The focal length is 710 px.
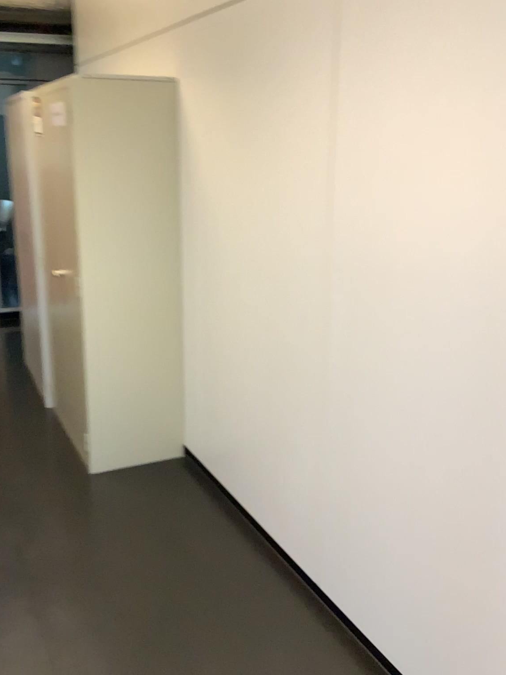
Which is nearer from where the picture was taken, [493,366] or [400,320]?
[493,366]

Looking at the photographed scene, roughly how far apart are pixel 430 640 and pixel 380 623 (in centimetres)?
24

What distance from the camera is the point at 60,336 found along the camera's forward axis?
12.0 ft

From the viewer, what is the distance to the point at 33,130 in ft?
11.8

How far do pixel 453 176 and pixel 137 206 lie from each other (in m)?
2.02

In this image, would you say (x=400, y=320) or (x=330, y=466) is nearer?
(x=400, y=320)

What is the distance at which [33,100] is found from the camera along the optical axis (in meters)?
3.54

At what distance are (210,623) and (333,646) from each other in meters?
0.42

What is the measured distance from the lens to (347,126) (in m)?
2.04

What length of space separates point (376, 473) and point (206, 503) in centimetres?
132

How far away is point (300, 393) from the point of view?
8.17ft

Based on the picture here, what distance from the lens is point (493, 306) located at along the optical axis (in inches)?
63.7

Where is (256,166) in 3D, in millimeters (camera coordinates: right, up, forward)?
(14, 618, 2563)

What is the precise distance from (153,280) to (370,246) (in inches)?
67.0

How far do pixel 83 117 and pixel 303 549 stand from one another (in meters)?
2.09

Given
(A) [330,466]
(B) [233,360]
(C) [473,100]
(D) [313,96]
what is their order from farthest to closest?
(B) [233,360] > (A) [330,466] > (D) [313,96] > (C) [473,100]

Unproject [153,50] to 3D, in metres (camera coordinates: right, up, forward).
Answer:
(-0.47, 1.37, 3.33)

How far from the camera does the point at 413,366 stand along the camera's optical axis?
1920 millimetres

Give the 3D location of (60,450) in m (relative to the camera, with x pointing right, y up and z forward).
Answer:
(-1.02, -0.60, 3.77)

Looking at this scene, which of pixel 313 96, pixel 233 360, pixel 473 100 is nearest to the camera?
pixel 473 100

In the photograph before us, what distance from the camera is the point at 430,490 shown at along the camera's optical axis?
6.29 feet

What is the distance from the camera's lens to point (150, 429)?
3.72 m
